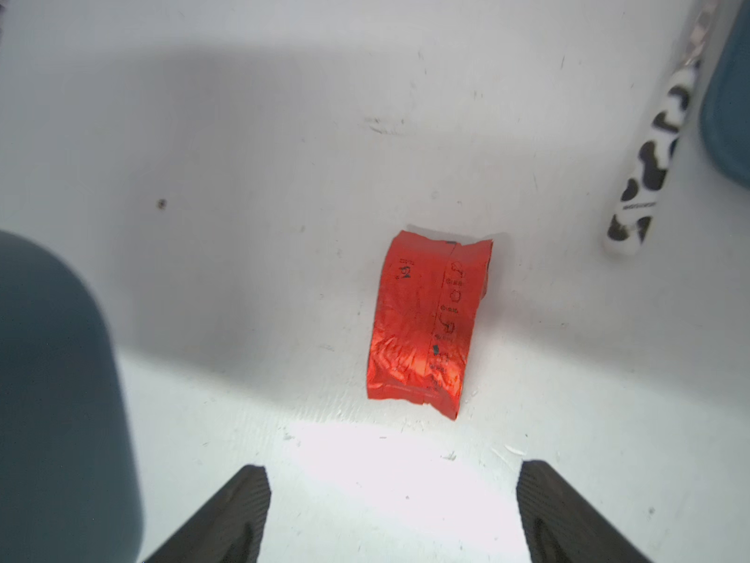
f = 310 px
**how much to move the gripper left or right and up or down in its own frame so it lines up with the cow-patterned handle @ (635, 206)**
Right by 5.0 in; up by 2.1 in.

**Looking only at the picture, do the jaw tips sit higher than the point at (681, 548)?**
Yes.

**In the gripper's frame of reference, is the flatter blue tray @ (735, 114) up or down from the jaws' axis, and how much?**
Up by 3.6 in.

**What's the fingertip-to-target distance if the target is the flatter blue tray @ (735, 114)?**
About 8.3 in.

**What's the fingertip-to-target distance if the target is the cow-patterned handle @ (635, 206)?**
About 6.6 in.

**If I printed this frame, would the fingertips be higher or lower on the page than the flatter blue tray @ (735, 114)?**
Lower.

